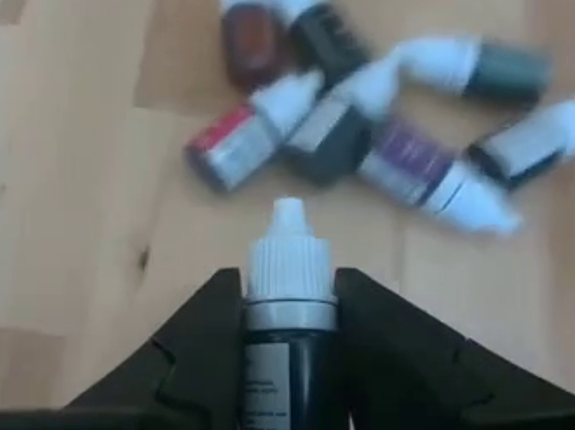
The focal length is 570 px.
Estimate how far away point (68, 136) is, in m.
0.179
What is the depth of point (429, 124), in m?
0.186
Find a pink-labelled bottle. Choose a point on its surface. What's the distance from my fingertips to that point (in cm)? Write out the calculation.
Where the fingertips would meet: at (288, 289), depth ≈ 10.9 cm
Pink-labelled bottle: at (234, 147), depth ≈ 16.1 cm
Ahead = object depth - fingertip depth = 16.1 - 10.9 = 5.2 cm
Right of the fingertips ≈ -1.0 cm
Down from the fingertips ≈ -3.1 cm
Distance = √(ahead² + right² + down²) = √(5.2² + (-1.0)² + (-3.1)²) = 6.1 cm
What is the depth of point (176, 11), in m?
0.197
